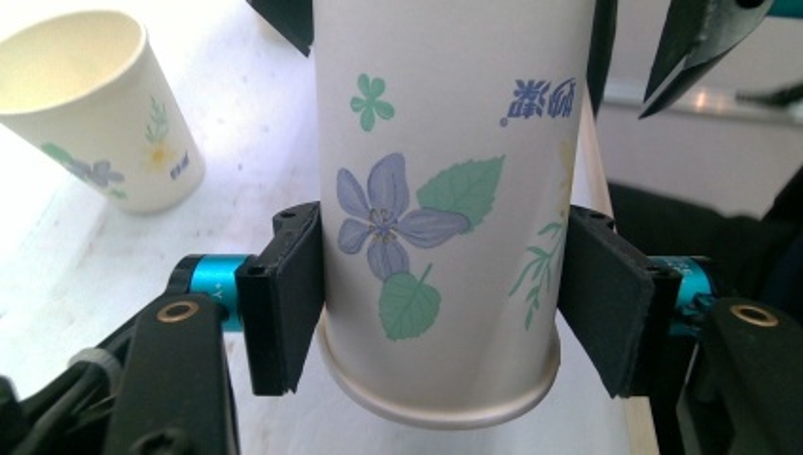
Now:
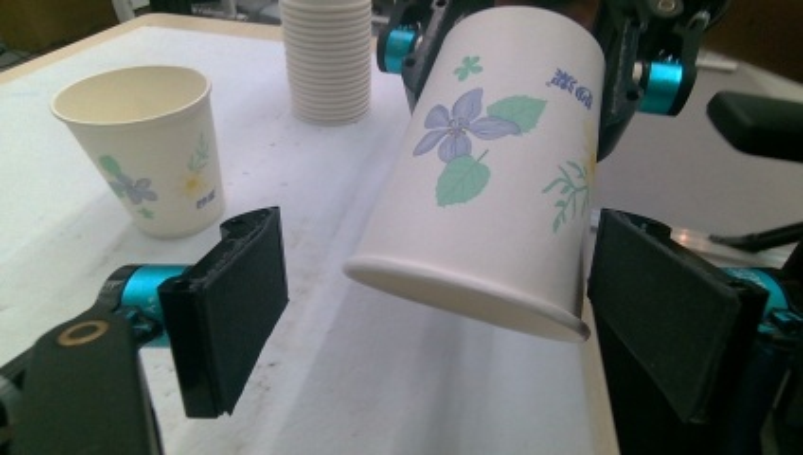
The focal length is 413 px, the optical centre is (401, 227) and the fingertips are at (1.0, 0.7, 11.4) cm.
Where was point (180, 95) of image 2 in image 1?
[118, 47]
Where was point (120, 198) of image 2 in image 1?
[84, 182]
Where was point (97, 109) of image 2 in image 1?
[25, 84]
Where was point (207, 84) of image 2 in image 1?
[141, 31]
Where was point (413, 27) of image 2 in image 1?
out of view
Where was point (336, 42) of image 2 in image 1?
out of view
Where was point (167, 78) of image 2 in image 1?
[98, 23]
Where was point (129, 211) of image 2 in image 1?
[100, 192]
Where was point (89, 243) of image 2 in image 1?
[70, 230]
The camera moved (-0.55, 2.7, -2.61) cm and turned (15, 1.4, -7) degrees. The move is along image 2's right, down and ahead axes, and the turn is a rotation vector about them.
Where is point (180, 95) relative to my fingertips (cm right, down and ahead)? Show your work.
In image 1: (118, 47)
Lens distortion: small
Corrected for the turn = (118, 47) rotated by (-15, -1.4, 7) degrees = (144, 132)
Parallax in y = 132 - 95 = 37 px
Pixels from centre = 132 - 227 = -95 px
Depth = (focal length * move down - pixels from centre * move ahead) / parallax = (413 * 2.7 - (-95) * (-2.61)) / 37 = (1115.1 - 247.95) / 37 = 867.15 / 37 = 23.4 cm
Right of the camera ≈ -12.7 cm
Down from the camera ≈ -7.5 cm
From the fingertips = (right, down, depth) - fingertips = (-12.7, -7.5, 23.4) - (1.0, 0.7, 11.4) = (-13.7, -8.2, 12.0) cm
If I closed now, would that point be between the fingertips? no
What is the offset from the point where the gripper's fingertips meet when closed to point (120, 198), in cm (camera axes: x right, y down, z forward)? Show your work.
In image 1: (84, 182)
Lens distortion: small
Corrected for the turn = (84, 182) rotated by (-15, -1.4, 7) degrees = (71, 251)
Parallax in y = 251 - 198 = 53 px
Pixels from centre = 251 - 227 = 24 px
Depth = (focal length * move down - pixels from centre * move ahead) / parallax = (413 * 2.7 - 24 * (-2.61)) / 53 = (1115.1 - (-62.64)) / 53 = 1177.74 / 53 = 22.2 cm
Right of the camera ≈ -15.3 cm
Down from the camera ≈ -1.6 cm
From the fingertips = (right, down, depth) - fingertips = (-15.3, -1.6, 22.2) - (1.0, 0.7, 11.4) = (-16.3, -2.3, 10.8) cm
If I closed now, would that point be between the fingertips? no
